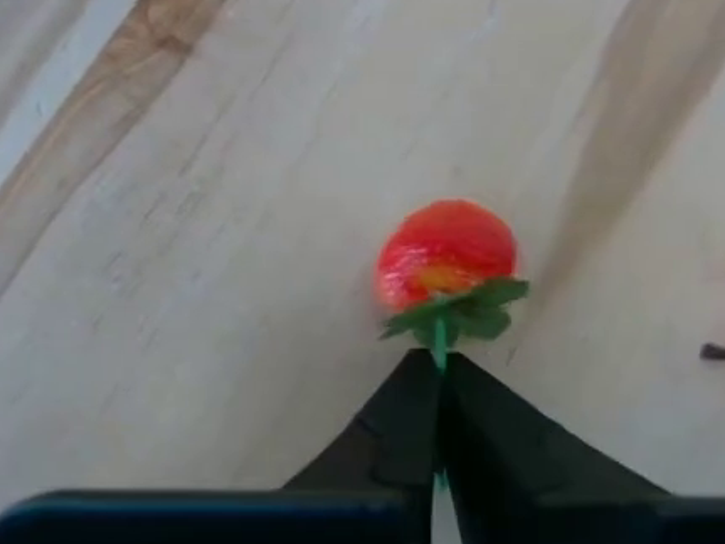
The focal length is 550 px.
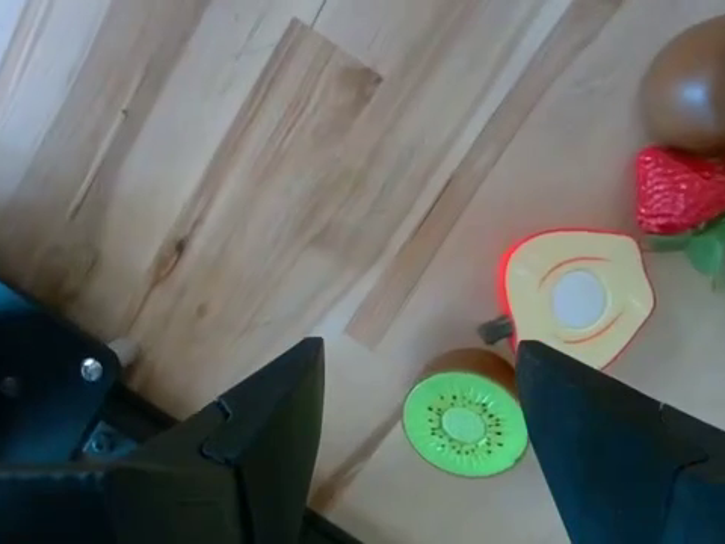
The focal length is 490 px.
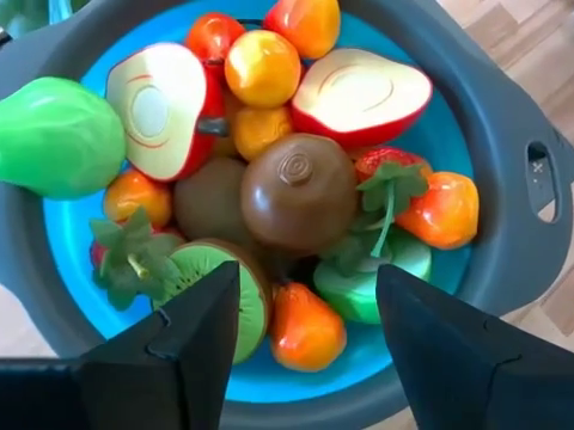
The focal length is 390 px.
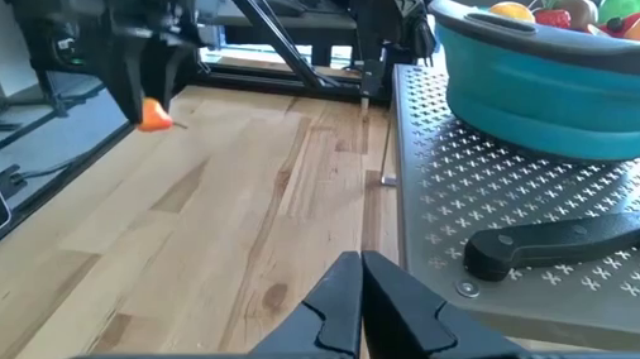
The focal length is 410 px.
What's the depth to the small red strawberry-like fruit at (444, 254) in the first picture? 10.8cm or so.
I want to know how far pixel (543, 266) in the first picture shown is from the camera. Around 12.3cm.
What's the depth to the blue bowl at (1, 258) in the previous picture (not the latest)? Roughly 13.8cm from the viewpoint.
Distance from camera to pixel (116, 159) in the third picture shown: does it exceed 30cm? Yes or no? no
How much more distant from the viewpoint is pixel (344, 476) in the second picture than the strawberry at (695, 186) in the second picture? Estimated 6.5cm.
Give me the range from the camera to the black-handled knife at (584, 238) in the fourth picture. That's 17.0cm.
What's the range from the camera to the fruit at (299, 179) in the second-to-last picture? I'd estimate 14.2cm.
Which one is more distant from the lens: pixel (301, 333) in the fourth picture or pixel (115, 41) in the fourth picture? Pixel (115, 41) in the fourth picture lies farther out.
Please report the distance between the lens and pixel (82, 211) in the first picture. 11.2cm from the camera.
